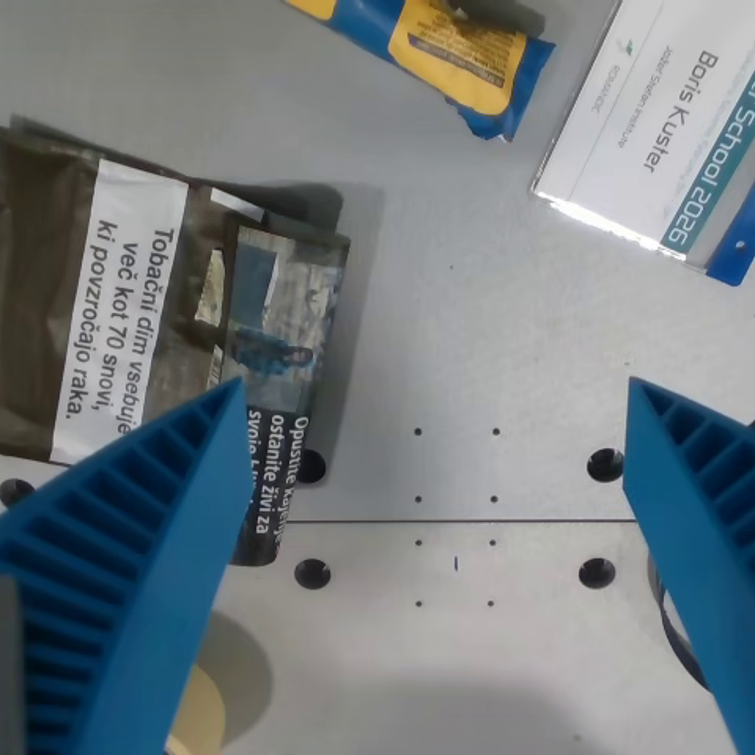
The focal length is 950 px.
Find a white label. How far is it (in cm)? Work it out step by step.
Location: (139, 205)
Endpoints: (75, 310), (158, 326)
Apparent size = √((158 - 75)² + (326 - 310)²) = 85 px
Actual size ≈ 3.5 cm
Depth = focal length · actual size / apparent size = 950 · 3.5 / 85 = 39.1 cm
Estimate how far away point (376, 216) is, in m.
0.397
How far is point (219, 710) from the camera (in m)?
0.492
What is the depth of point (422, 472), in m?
0.447
